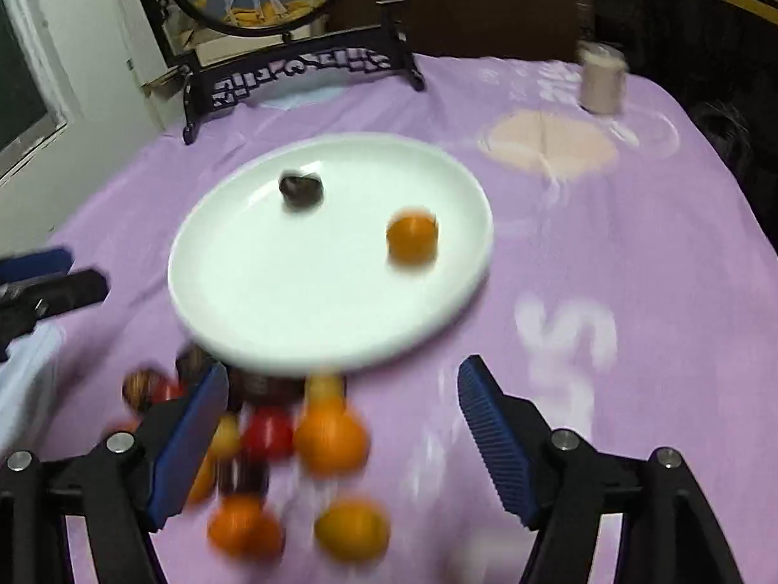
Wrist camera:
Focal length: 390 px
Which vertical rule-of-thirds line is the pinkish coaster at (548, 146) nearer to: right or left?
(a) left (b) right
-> b
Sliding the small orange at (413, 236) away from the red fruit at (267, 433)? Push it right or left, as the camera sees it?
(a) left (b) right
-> b
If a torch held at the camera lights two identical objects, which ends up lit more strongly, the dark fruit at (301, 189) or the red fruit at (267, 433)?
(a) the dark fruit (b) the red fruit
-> b
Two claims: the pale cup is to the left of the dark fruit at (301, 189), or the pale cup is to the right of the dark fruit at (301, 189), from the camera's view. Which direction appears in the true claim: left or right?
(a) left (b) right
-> b
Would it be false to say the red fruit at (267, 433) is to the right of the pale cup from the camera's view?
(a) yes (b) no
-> a
